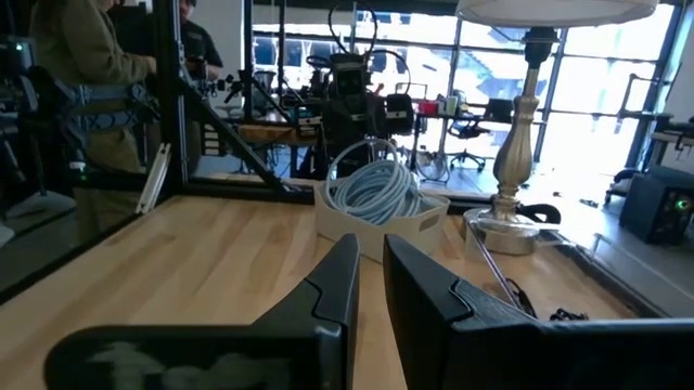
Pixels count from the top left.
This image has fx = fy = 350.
[request] what is distance of the spot at (25,217) to the camera
Answer in metres. Roughly is fine. Just the number.
[reply] 2.4
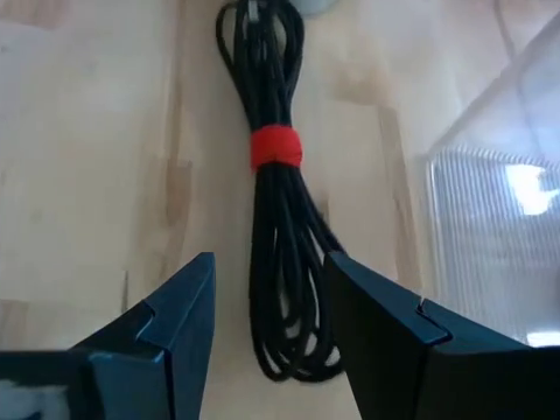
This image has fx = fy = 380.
[request] what is distance of the spot at (202,138) to the camera
Answer in metres. Roughly is fine. Just the number.
[reply] 0.2
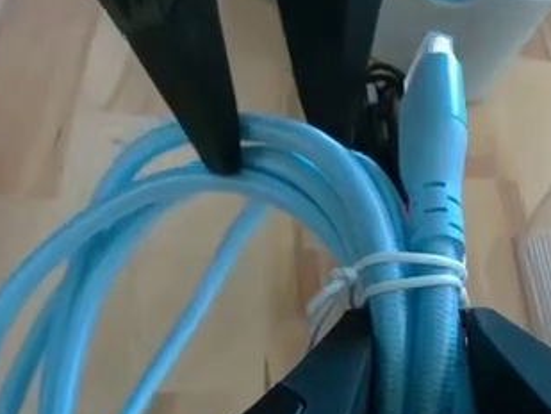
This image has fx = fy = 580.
[request] what is distance of the spot at (441,107) to the camera
Answer in metres. Roughly is fine. Just the number.
[reply] 0.1
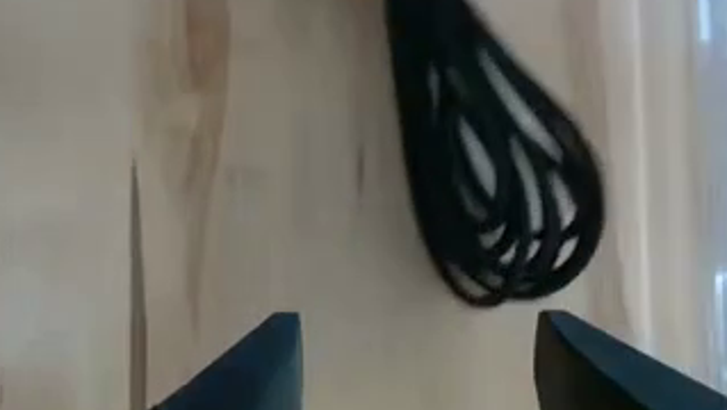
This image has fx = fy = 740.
[request] what is distance of the spot at (427,126) to the camera
Answer in metres. Roughly is fine. Just the number.
[reply] 0.2
